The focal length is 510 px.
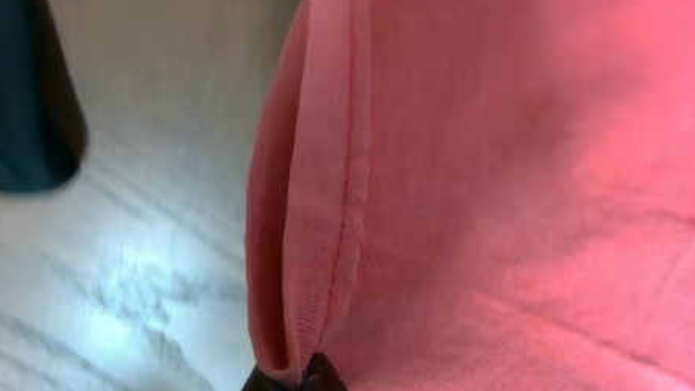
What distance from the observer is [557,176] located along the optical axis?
21.7cm

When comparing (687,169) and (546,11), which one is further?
(687,169)

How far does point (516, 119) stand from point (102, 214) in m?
0.18

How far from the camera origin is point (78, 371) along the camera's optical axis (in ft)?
0.72

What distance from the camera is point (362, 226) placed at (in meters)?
0.20

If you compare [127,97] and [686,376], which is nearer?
[127,97]

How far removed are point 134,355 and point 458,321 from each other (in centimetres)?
14.5

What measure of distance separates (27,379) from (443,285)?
7.55 inches

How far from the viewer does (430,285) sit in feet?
0.68

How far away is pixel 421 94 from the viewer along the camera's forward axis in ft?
0.65

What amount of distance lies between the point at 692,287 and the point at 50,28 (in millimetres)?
303

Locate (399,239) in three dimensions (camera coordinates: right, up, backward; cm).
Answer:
(2.0, -1.7, -20.1)

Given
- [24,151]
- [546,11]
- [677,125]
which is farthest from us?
[677,125]

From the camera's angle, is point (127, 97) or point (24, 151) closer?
point (24, 151)

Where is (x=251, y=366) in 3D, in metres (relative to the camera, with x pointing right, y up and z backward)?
(-0.045, -0.081, -0.234)

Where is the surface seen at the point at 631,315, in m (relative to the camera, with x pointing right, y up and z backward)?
(0.124, -0.053, -0.235)

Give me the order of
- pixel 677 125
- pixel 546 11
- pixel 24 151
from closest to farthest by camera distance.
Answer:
1. pixel 24 151
2. pixel 546 11
3. pixel 677 125

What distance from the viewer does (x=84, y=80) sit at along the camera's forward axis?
0.20m

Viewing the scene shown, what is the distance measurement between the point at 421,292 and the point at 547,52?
10.7 cm

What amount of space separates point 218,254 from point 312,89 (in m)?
0.09

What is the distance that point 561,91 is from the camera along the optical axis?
212 millimetres

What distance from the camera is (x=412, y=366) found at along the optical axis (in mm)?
207

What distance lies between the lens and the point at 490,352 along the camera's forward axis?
0.712 feet
